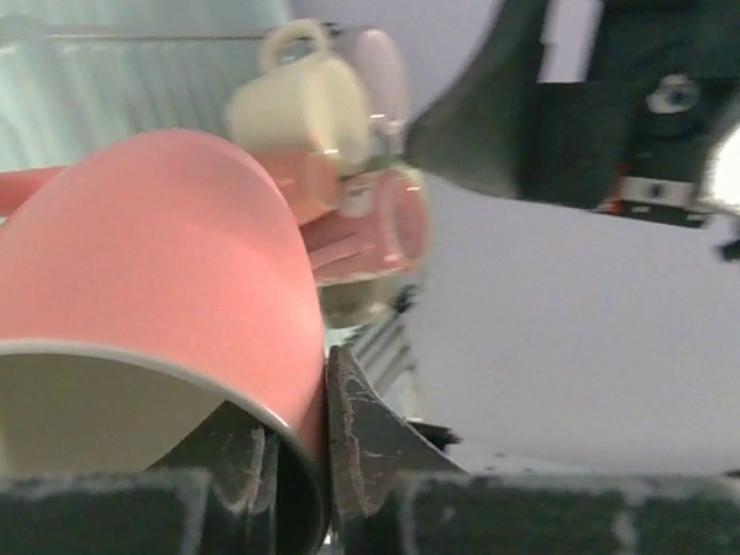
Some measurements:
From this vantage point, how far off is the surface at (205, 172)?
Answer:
13.0 cm.
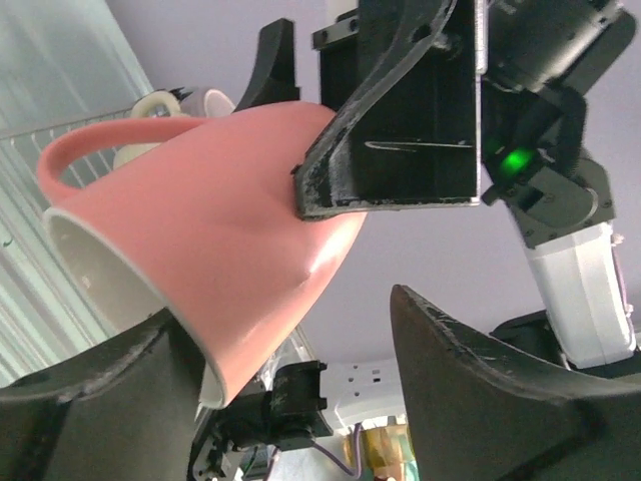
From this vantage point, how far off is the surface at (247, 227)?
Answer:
11.7 cm.
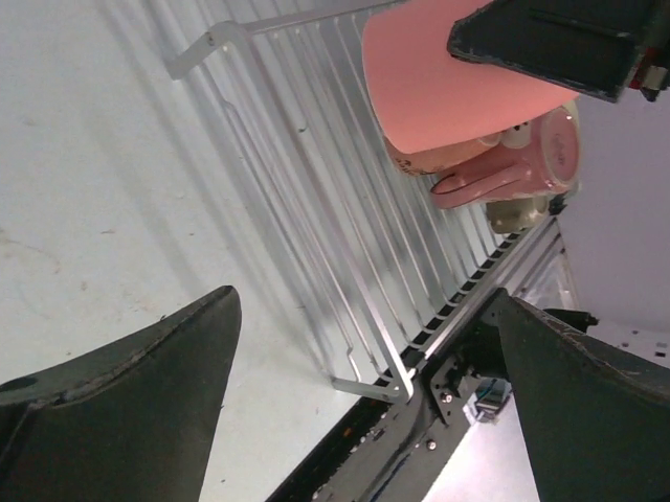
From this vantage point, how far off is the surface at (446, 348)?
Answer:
51.3 cm.
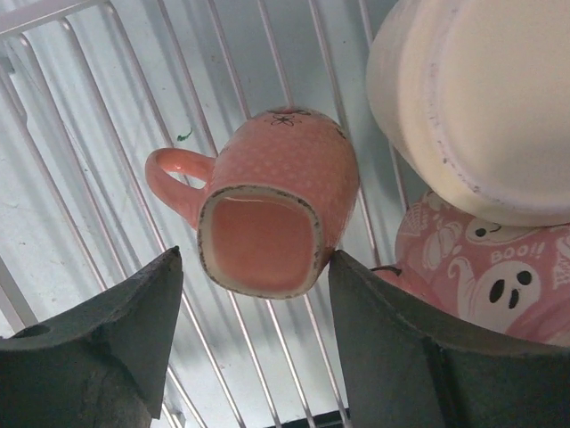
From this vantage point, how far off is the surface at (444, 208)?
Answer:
18.8 cm.
